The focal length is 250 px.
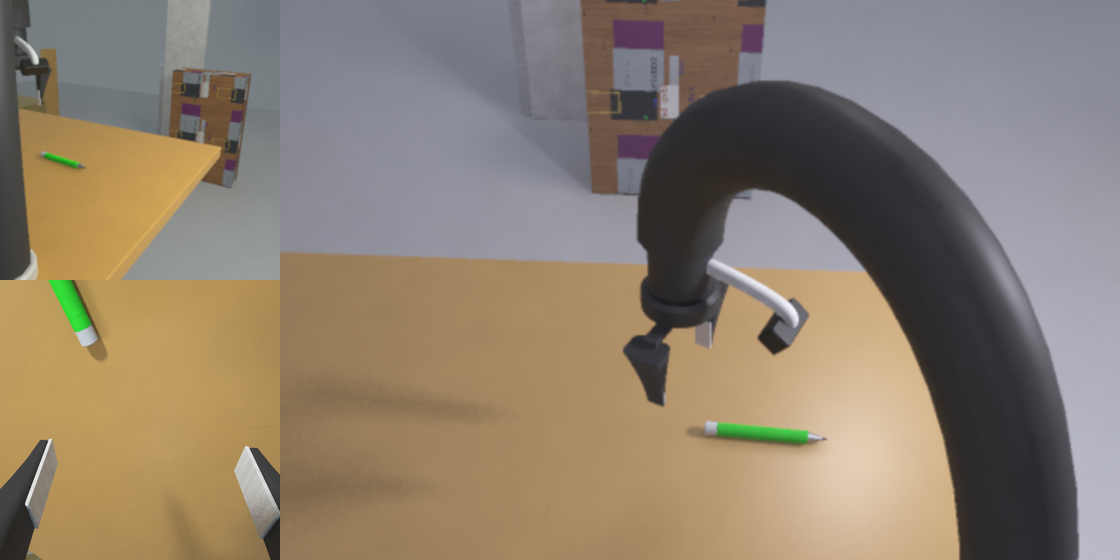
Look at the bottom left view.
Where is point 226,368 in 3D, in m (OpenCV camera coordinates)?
(0.078, -0.046, 0.237)

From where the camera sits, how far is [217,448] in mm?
299

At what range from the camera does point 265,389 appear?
252 millimetres

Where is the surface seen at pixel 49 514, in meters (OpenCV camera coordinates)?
(-0.138, 0.144, 0.379)

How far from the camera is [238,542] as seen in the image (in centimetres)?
43.6

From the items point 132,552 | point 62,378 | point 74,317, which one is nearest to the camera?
point 74,317

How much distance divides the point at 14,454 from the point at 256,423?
0.913 ft

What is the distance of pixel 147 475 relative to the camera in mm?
327

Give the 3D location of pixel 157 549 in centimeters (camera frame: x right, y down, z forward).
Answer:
(3.0, 22.8, 45.0)

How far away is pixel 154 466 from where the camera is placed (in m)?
0.316

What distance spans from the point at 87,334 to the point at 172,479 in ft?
0.703

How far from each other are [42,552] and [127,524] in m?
0.186

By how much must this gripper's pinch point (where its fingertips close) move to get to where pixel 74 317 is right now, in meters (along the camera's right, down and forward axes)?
(-0.052, -0.094, 0.065)

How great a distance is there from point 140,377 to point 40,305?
103mm

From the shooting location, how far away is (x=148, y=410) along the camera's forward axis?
263 millimetres

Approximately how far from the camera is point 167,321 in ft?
0.685

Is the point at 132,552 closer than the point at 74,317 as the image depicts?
No

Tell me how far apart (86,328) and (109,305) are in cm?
2.6

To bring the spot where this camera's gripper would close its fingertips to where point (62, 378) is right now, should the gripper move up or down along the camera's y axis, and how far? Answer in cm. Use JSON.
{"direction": "up", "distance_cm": 5.6}

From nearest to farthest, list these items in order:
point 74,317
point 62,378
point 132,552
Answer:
point 74,317, point 62,378, point 132,552

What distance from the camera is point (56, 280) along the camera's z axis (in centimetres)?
17.4

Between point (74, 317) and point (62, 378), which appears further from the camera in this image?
point (62, 378)

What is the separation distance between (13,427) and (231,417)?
0.235 m

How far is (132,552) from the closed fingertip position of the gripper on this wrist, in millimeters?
397

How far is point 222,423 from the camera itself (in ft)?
0.907
